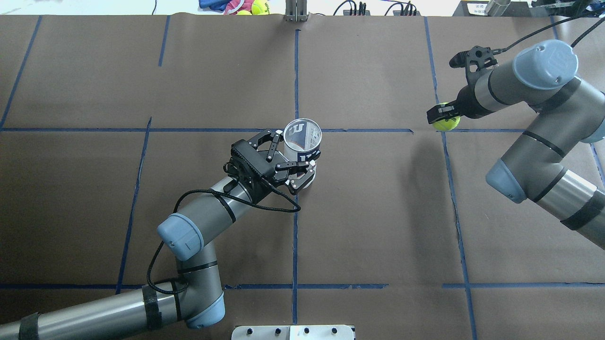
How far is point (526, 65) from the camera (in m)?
0.509
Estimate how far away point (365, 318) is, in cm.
73.3
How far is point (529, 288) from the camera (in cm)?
75.9
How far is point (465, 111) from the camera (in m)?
0.678
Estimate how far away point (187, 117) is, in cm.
90.6
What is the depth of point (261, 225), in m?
0.807
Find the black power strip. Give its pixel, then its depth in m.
(348, 8), 1.151 m
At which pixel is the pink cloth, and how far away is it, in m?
(231, 5), 1.168 m
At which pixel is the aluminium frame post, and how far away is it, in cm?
(296, 10), 99.2 cm
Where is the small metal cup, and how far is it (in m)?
(493, 6), 1.077 m
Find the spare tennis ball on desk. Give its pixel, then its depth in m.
(259, 7), 1.111 m
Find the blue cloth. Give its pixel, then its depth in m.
(220, 5), 1.174 m
